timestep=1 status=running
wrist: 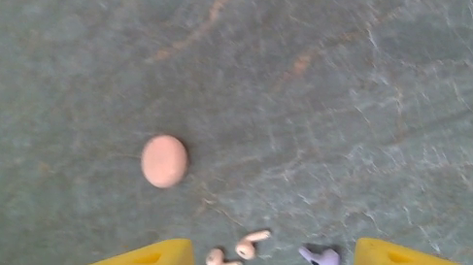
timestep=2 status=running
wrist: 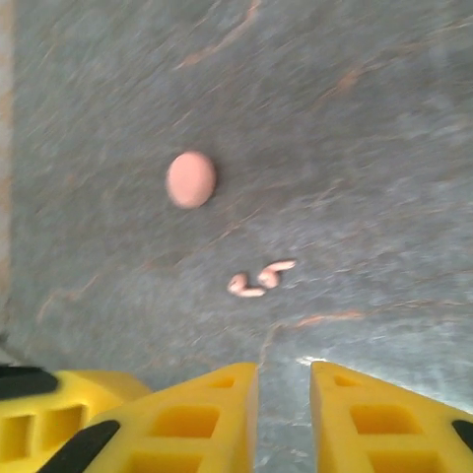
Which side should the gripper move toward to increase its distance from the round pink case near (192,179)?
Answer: right
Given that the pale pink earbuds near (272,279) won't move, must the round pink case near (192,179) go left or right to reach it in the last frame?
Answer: right
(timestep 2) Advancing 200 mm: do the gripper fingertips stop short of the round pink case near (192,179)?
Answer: yes
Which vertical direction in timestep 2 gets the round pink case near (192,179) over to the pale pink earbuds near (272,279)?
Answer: down
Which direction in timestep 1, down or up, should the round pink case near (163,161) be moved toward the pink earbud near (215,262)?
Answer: down
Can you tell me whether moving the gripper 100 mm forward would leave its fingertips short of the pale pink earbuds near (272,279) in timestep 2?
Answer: yes
